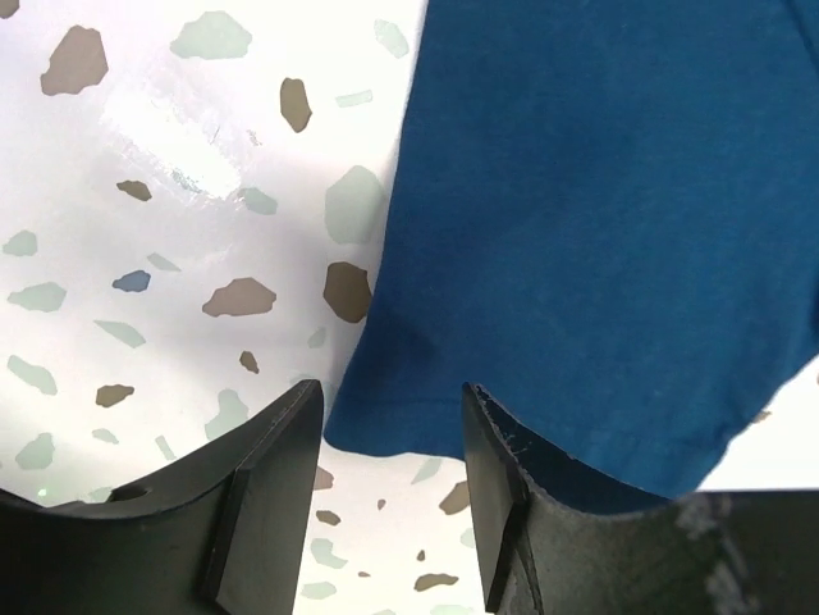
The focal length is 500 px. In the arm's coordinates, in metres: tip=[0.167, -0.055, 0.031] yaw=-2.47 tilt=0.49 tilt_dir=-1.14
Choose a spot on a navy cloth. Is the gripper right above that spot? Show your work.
Navy cloth: pixel (602, 250)
Spot straight below the gripper: (383, 357)
Error right in the picture ≈ 0.074 m
Error up in the picture ≈ 0.036 m
Picture right, in the arm's axes = (cos(yaw), sin(yaw)) = (cos(-2.47), sin(-2.47)) = (-0.783, -0.622)
Picture up, in the arm's axes = (-sin(yaw), cos(yaw)) = (0.622, -0.783)
Move = error right × picture right + error up × picture up = 0.074 × (-0.783, -0.622) + 0.036 × (0.622, -0.783) = (-0.036, -0.074) m
New position = tip + move = (0.167, -0.055) + (-0.036, -0.074) = (0.131, -0.129) m
Length of the move = √((-0.036)² + (-0.074)²) = 0.082 m
Lined up (within 0.02 m)? 0.082 ≥ 0.02, so no
